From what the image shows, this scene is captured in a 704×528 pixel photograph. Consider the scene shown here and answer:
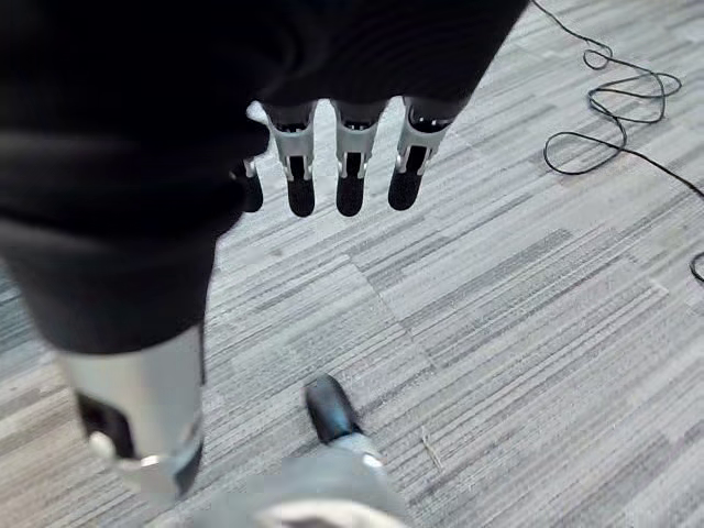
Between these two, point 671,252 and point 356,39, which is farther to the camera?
point 671,252

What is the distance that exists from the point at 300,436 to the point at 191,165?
0.558 metres

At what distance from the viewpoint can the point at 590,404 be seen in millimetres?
548

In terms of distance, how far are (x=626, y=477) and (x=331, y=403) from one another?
440mm

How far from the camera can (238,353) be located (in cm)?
63.4

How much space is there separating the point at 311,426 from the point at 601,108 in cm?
105.2

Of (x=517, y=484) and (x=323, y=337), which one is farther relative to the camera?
(x=323, y=337)

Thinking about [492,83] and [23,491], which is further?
[492,83]

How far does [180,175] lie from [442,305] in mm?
632

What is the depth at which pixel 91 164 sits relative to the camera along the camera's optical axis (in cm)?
6.2

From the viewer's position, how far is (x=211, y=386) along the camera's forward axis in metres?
0.606

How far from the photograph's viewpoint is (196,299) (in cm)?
10.8

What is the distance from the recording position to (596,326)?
61.3 cm

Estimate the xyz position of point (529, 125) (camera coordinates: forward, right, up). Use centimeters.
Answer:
(88.3, 47.3, 40.3)

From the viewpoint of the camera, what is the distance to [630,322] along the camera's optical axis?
61.1cm

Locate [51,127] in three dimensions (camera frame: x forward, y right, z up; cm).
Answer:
(6.9, -5.8, 3.1)

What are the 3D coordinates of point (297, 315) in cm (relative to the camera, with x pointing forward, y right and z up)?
(66.6, -9.1, -6.1)

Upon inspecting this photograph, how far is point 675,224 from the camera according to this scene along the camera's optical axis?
712mm

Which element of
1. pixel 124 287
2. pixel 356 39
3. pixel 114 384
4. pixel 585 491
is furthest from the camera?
pixel 585 491

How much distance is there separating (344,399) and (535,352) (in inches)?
13.28

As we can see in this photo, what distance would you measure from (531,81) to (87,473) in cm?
135.4

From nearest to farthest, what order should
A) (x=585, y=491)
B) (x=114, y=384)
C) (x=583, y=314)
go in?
(x=114, y=384) → (x=585, y=491) → (x=583, y=314)

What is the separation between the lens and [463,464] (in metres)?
0.519
